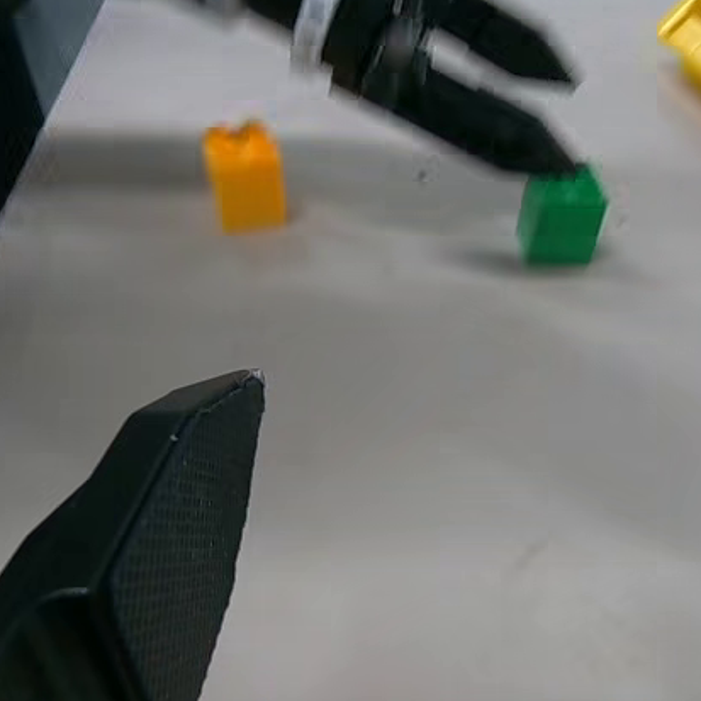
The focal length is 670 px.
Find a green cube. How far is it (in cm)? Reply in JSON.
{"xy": [562, 214], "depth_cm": 29.0}
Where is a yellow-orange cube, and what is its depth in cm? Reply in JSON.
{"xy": [241, 157], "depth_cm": 28.6}
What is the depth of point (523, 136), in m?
0.279
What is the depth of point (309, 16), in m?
0.243
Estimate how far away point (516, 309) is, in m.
0.278
